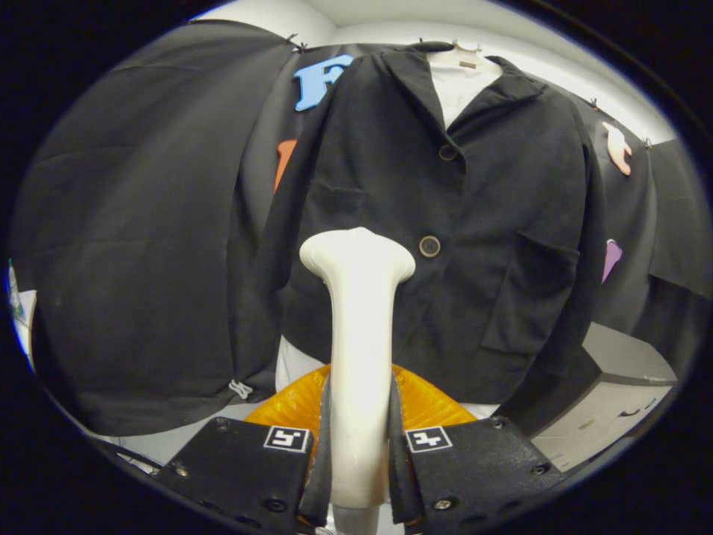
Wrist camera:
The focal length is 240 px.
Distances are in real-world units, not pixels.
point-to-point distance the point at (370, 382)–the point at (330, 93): 44 cm
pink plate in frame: False
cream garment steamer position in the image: (359, 326)
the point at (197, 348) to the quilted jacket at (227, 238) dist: No quilted jacket in view
